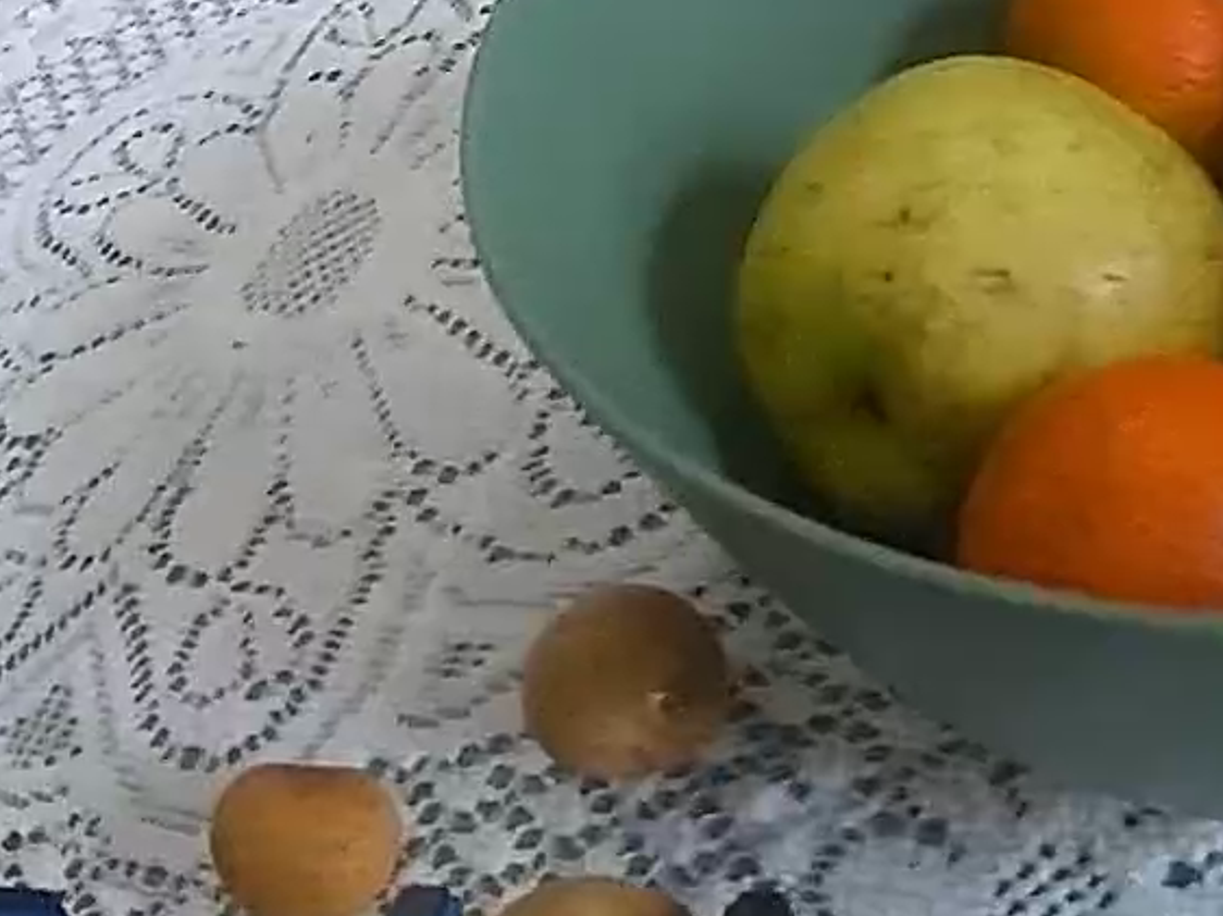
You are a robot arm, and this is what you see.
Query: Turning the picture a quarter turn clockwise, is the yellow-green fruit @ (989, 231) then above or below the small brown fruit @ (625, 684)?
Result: below
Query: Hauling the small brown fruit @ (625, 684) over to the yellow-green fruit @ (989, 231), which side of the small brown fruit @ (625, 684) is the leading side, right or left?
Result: right
